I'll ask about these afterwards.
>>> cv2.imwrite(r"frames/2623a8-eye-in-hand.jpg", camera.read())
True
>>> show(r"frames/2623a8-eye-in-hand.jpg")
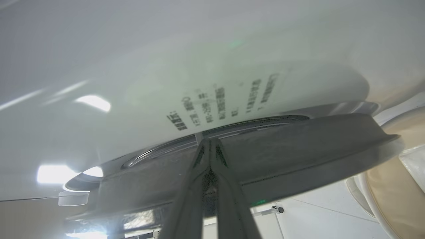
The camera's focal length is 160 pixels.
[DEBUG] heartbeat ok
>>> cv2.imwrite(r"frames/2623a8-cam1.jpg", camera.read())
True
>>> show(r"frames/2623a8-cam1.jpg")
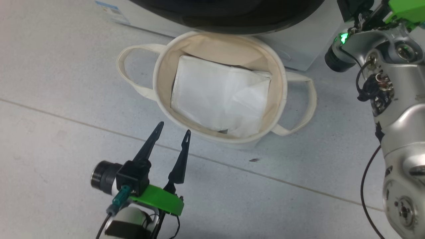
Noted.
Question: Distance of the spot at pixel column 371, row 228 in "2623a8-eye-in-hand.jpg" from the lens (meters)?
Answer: 0.551

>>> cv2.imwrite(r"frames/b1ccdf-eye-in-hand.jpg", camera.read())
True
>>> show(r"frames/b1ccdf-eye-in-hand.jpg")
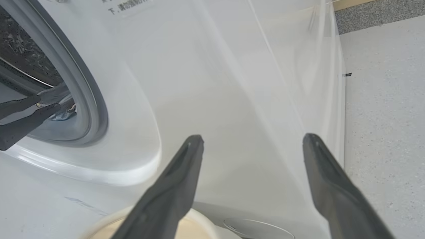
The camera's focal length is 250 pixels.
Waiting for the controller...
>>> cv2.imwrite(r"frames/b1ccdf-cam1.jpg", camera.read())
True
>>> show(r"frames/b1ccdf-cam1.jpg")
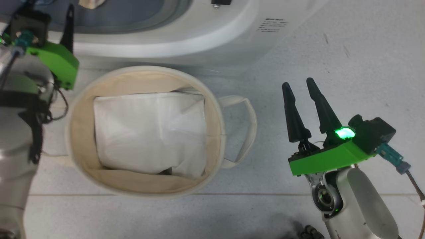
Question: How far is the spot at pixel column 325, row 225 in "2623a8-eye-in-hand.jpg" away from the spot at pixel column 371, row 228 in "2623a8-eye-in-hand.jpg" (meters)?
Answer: 0.320

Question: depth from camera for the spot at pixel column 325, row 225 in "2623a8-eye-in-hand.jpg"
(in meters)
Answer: 0.827

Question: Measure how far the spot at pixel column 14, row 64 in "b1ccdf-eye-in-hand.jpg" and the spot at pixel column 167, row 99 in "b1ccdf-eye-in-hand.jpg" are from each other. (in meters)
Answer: 0.393

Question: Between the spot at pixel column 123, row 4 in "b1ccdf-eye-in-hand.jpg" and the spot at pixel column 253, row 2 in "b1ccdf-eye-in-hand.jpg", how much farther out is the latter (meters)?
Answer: 0.028

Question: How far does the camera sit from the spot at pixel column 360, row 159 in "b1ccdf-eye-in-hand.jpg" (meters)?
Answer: 0.460

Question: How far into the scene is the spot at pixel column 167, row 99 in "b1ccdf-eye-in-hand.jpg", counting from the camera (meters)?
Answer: 0.187

